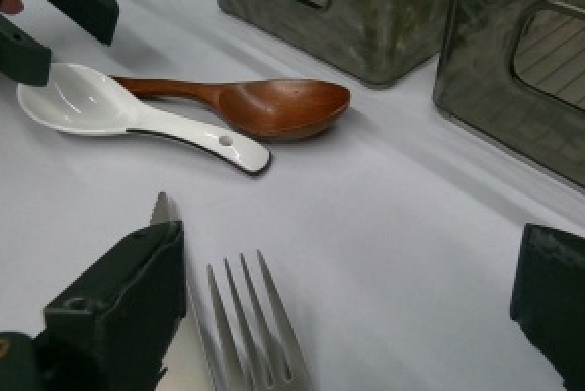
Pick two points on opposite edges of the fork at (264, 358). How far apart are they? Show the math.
Real span ≈ 2.4 cm
Edge pixels: (223, 369), (298, 350)
Apparent span = √((298 − 223)² + (369 − 350)²) = 77 px
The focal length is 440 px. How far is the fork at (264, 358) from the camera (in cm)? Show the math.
Depth = focal length × real span ÷ apparent span = 440 × 2.4 ÷ 77 = 13.7 cm
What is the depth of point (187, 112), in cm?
22.4
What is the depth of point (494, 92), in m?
0.174
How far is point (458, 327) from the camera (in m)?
0.140
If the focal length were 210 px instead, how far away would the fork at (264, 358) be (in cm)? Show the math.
Depth = focal length × real span ÷ apparent span = 210 × 2.4 ÷ 77 = 6.5 cm
